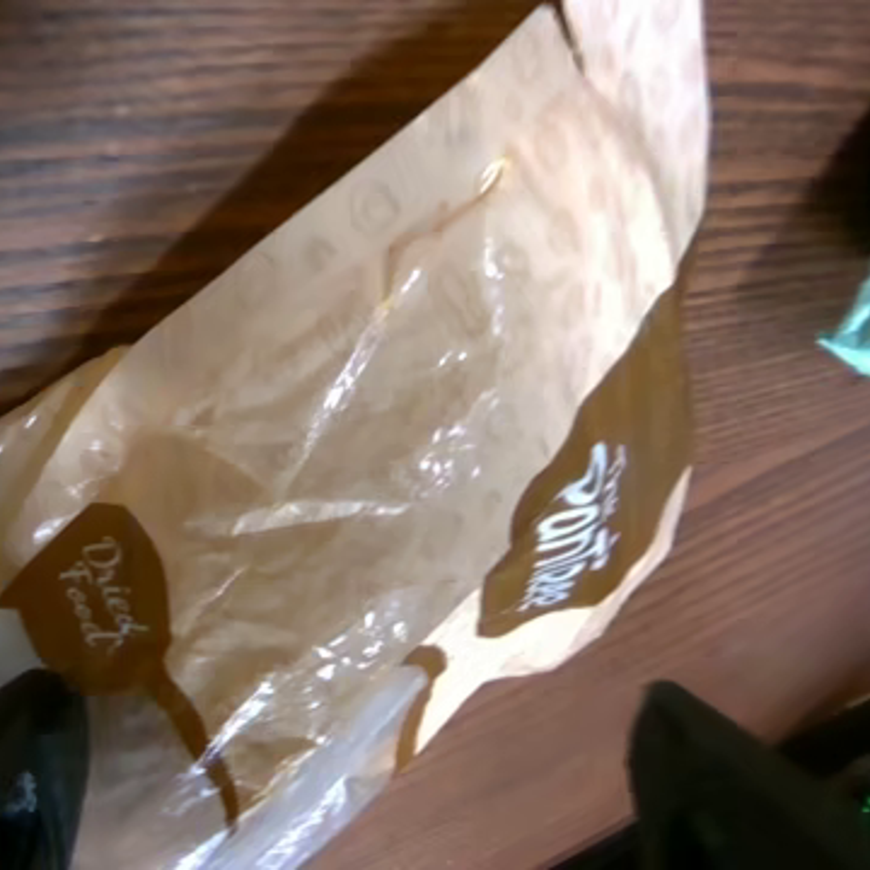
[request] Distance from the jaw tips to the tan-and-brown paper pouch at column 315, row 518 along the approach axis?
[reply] Around 16 mm.
